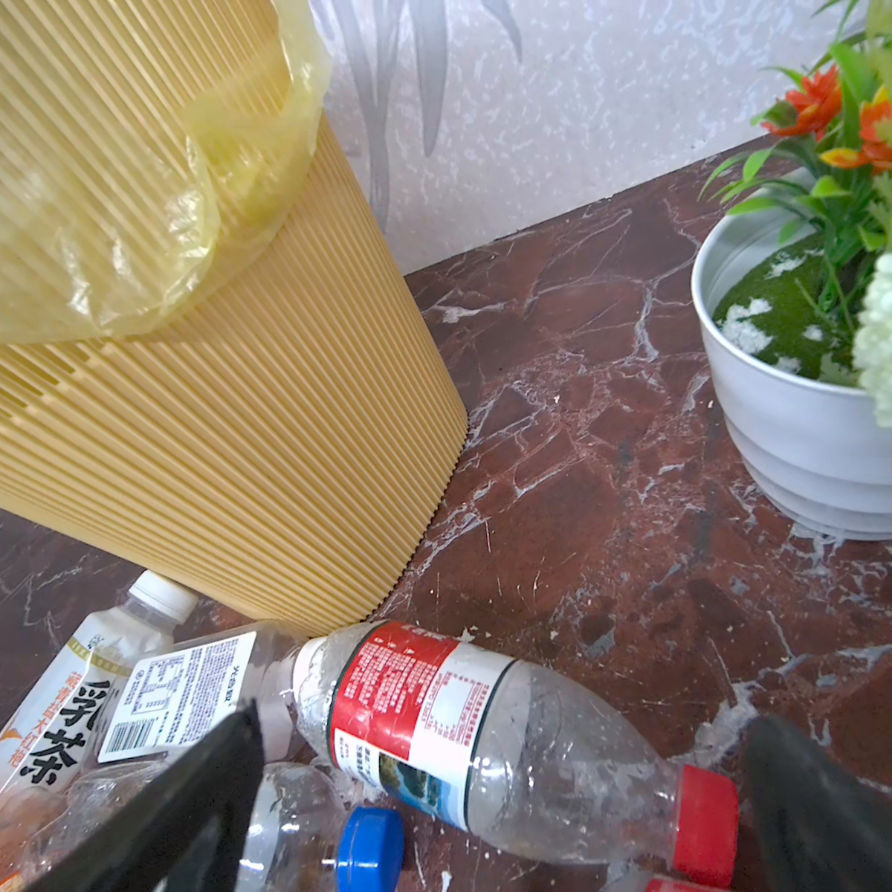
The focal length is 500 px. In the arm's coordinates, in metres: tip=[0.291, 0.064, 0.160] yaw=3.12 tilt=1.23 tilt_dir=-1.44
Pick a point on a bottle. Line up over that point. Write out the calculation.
Bottle: pixel (478, 735)
Going straight down, the gripper lands at: (618, 825)
Offset right in the image ≈ -0.043 m
Offset up in the image ≈ 0.025 m
Image right, in the arm's axes = (cos(yaw), sin(yaw)) = (cos(3.12), sin(3.12)) = (-1.000, 0.022)
Image up, in the arm's axes = (-sin(yaw), cos(yaw)) = (-0.022, -1.000)
Move = offset right × image right + offset up × image up = -0.043 × (-1.000, 0.022) + 0.025 × (-0.022, -1.000) = (0.042, -0.026) m
New position = tip + move = (0.291, 0.064) + (0.042, -0.026) = (0.333, 0.038) m
Length of the move = √(0.042² + (-0.026)²) = 0.049 m
Already lined up (within 0.02 m)? 0.049 ≥ 0.02, so no
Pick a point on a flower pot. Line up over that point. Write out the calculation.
Flower pot: pixel (835, 469)
Going straight down, the gripper lands at: (618, 825)
Offset right in the image ≈ 0.101 m
Offset up in the image ≈ 0.089 m
Image right, in the arm's axes = (cos(yaw), sin(yaw)) = (cos(3.12), sin(3.12)) = (-1.000, 0.022)
Image up, in the arm's axes = (-sin(yaw), cos(yaw)) = (-0.022, -1.000)
Move = offset right × image right + offset up × image up = 0.101 × (-1.000, 0.022) + 0.089 × (-0.022, -1.000) = (-0.103, -0.087) m
New position = tip + move = (0.291, 0.064) + (-0.103, -0.087) = (0.188, -0.023) m
Length of the move = √((-0.103)² + (-0.087)²) = 0.135 m
Already lined up (within 0.02 m)? 0.135 ≥ 0.02, so no
